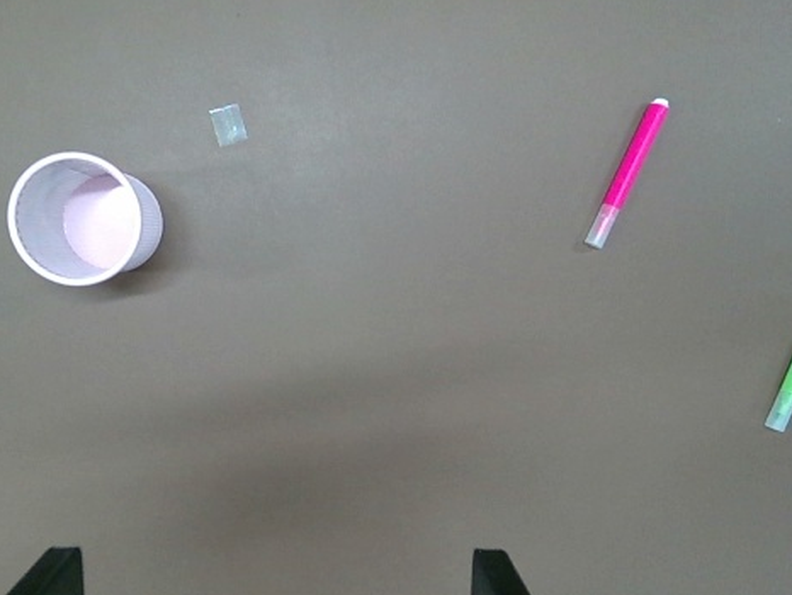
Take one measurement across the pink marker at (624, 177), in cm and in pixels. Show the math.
Actual size ≈ 13.2 cm
Endpoints: (591, 246), (663, 99)
Size in the image = √((663 − 591)² + (246 − 99)²) = 164 px
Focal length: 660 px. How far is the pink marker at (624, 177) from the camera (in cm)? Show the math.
Distance from the camera = focal length × actual size ÷ size in the image = 660 × 13.2 ÷ 164 = 53.1 cm
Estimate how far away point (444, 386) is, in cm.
56.6
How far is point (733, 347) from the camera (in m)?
0.572
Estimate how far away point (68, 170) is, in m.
0.475
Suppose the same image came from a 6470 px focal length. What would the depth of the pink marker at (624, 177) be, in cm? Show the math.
Distance from the camera = focal length × actual size ÷ size in the image = 6470 × 13.2 ÷ 164 = 520.8 cm
